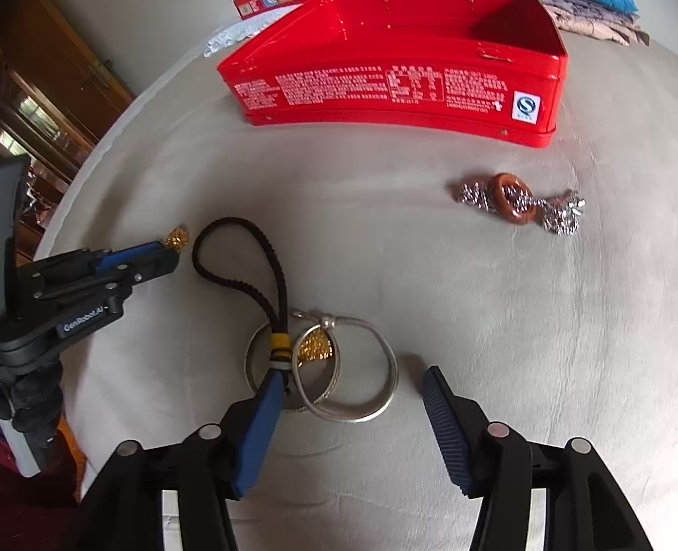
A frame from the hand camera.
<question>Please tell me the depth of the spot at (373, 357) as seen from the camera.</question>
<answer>The camera sees the spot at (373, 357) at a depth of 12.8 cm.</answer>
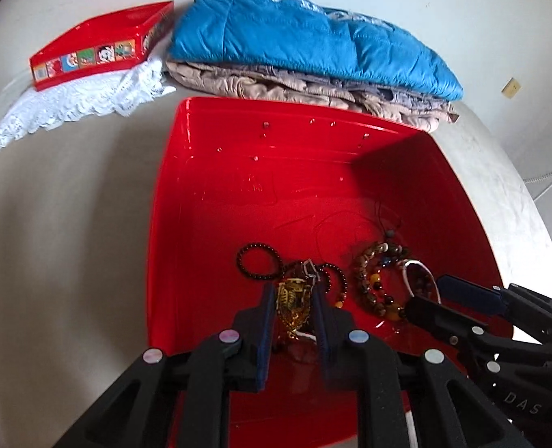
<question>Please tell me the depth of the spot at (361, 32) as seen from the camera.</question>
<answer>The camera sees the spot at (361, 32) at a depth of 26.2 cm.</answer>
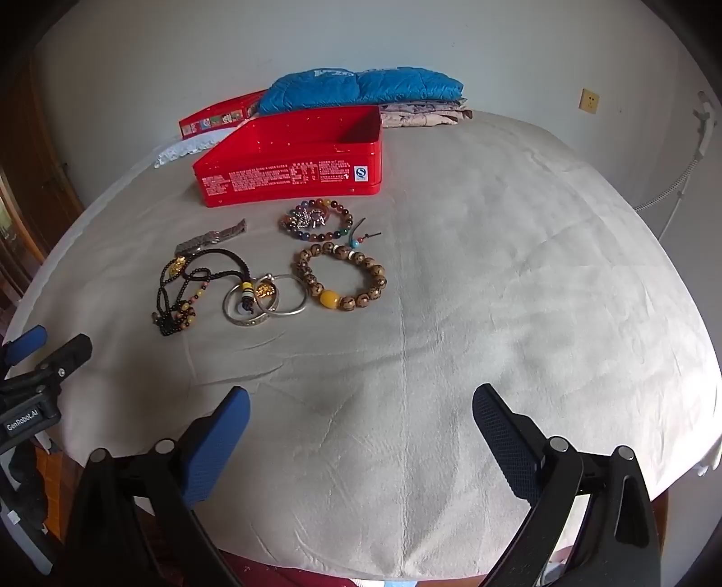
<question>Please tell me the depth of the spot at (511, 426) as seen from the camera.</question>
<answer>The camera sees the spot at (511, 426) at a depth of 7.4 cm.</answer>
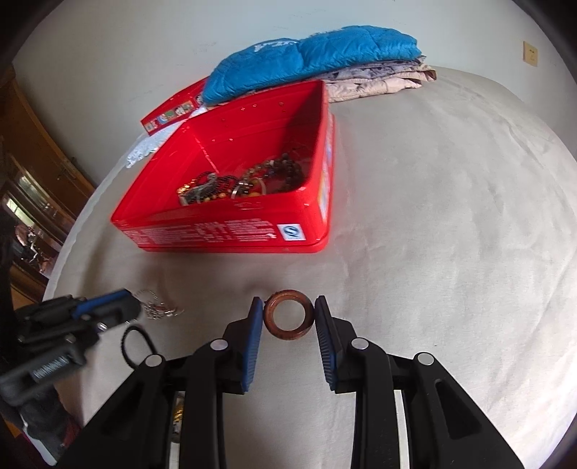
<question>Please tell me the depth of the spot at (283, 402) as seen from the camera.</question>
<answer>The camera sees the spot at (283, 402) at a depth of 12.3 cm.</answer>
